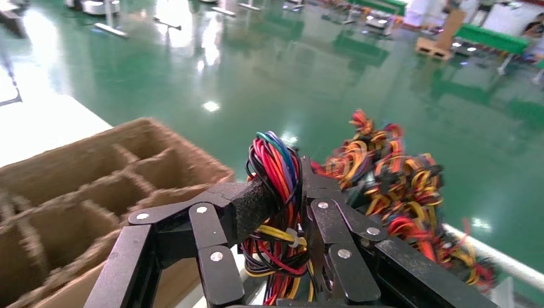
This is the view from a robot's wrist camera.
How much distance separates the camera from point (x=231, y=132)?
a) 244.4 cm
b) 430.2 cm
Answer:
a
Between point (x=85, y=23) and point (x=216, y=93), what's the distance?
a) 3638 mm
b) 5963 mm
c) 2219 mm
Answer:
c
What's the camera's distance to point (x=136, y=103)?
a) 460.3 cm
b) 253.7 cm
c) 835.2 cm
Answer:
b
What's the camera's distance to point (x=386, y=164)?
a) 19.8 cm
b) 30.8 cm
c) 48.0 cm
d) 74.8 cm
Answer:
c
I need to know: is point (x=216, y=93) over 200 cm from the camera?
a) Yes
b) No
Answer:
a
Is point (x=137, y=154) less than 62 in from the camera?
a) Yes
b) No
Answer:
a
